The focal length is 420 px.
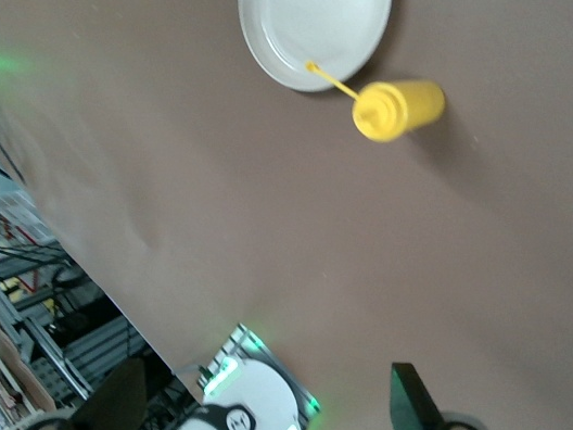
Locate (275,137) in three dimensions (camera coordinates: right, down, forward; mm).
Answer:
(-16, -108, 585)

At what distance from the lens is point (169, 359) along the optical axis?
882 millimetres

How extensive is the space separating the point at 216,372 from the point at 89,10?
0.678 meters

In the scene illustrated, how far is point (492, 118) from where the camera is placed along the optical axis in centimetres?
42.9

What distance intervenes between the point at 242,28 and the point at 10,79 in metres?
0.662

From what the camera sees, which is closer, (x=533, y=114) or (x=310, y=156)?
(x=533, y=114)

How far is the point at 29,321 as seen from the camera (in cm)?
148.0

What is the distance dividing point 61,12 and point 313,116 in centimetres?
54.6

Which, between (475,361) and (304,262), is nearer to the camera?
(475,361)

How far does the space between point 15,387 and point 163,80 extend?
129.0 cm

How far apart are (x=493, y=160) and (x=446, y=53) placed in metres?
0.123

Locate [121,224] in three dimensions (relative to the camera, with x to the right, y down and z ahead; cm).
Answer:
(-32.9, 1.8, 84.2)

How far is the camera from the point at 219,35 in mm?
590

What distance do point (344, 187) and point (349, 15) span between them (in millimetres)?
204

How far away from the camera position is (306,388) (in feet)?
2.249

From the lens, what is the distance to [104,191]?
84.2 cm

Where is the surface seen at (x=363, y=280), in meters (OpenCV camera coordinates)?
(0.105, 0.090, 0.570)

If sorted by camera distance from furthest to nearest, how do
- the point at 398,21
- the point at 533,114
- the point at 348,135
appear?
1. the point at 348,135
2. the point at 398,21
3. the point at 533,114

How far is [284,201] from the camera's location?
60.6 cm

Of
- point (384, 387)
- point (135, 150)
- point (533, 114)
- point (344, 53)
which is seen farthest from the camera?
point (135, 150)

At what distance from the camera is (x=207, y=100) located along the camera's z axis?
634 millimetres

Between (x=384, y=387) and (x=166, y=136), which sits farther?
(x=166, y=136)

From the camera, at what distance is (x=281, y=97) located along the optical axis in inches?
22.13
